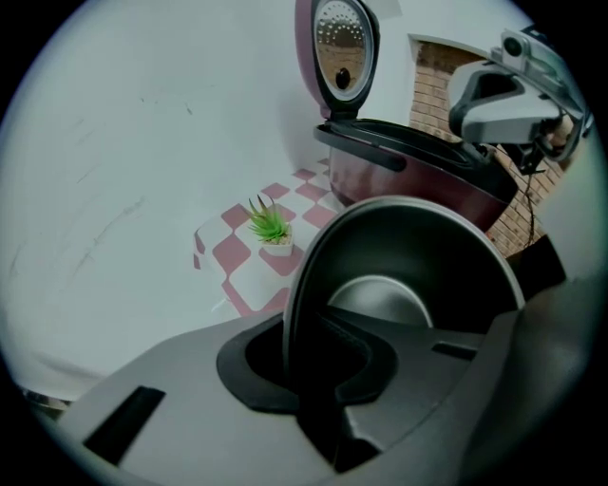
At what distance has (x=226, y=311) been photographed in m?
0.577

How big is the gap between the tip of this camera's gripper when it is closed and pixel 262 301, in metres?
0.134

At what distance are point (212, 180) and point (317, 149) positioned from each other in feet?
1.304

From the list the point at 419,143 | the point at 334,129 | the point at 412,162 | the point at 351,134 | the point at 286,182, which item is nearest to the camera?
the point at 412,162

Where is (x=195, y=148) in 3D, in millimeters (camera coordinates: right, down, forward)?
(-223, -190, 227)

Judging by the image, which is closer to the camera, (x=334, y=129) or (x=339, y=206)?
(x=334, y=129)

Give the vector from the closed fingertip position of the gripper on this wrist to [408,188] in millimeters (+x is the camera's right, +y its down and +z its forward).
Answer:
(135, -122, 51)

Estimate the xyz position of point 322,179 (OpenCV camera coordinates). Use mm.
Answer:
(64, -192, 436)

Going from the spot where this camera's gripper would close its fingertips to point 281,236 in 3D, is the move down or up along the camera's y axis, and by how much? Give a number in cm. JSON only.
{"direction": "up", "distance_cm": 5.8}

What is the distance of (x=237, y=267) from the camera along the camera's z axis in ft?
0.831

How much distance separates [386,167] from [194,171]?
36.0 centimetres

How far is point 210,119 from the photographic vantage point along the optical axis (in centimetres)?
21.2

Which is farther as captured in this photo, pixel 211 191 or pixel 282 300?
pixel 211 191

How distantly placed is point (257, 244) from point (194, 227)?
0.622 feet

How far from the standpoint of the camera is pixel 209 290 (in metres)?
0.444

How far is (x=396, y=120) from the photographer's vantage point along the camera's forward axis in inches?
20.92

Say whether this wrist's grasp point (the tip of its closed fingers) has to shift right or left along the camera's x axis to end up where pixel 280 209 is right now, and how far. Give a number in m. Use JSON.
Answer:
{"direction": "left", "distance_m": 0.062}

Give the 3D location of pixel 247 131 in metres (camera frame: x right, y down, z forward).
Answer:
(-0.132, -0.262, 0.285)

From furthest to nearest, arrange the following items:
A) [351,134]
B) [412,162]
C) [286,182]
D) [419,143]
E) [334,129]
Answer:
[286,182] > [419,143] > [334,129] > [351,134] > [412,162]

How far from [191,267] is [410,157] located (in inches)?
21.09

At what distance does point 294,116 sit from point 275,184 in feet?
0.714

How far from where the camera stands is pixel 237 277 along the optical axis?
0.241 meters

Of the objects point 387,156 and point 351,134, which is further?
point 351,134

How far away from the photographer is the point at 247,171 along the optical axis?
0.347 meters

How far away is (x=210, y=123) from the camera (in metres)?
0.219

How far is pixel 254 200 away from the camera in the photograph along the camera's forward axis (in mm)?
380

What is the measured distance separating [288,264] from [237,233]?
0.480 feet
